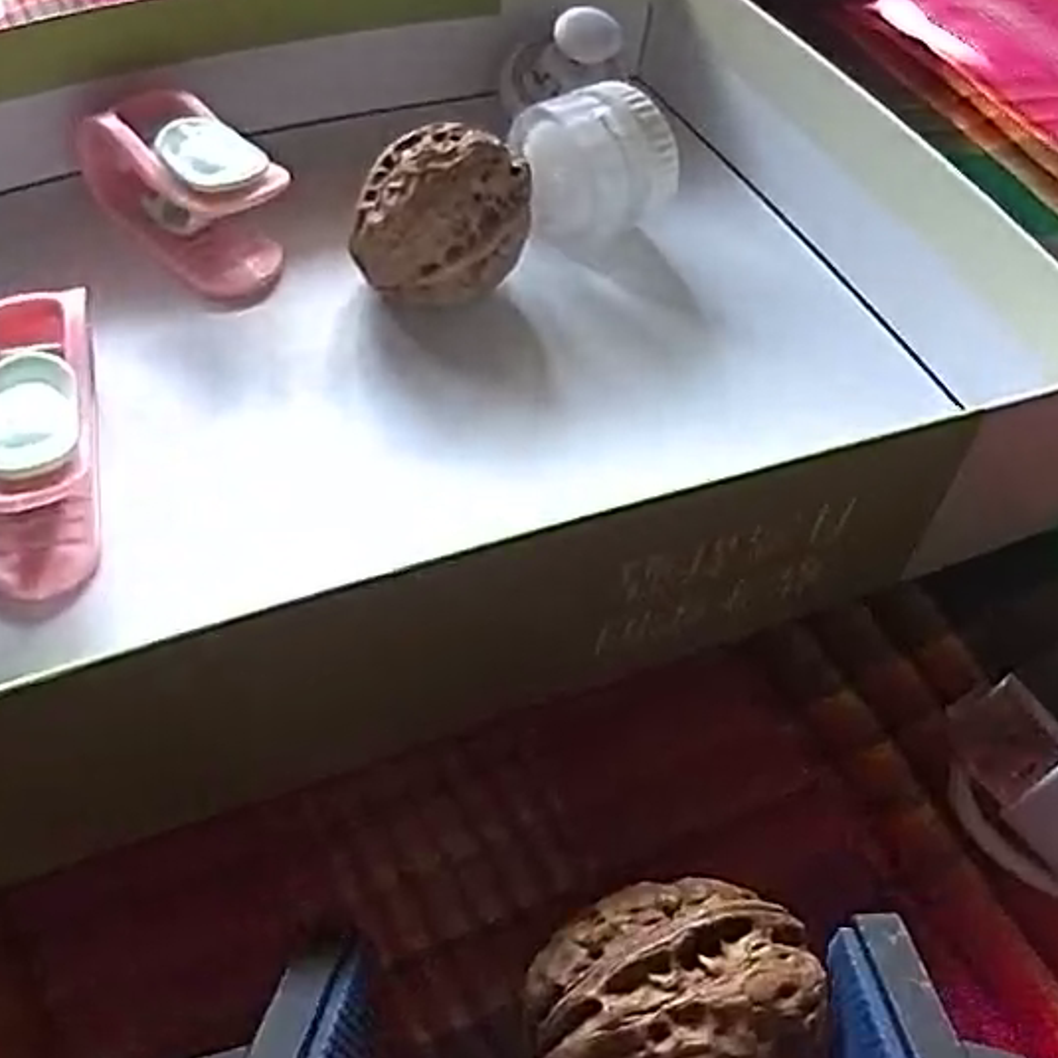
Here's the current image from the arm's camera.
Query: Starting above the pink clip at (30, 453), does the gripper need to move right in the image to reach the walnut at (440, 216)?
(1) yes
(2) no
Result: (1)
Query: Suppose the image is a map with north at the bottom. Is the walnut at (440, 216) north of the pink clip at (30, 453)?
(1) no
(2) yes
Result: (1)
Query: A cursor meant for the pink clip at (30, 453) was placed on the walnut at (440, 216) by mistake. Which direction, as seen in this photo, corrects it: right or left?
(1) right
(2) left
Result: (2)
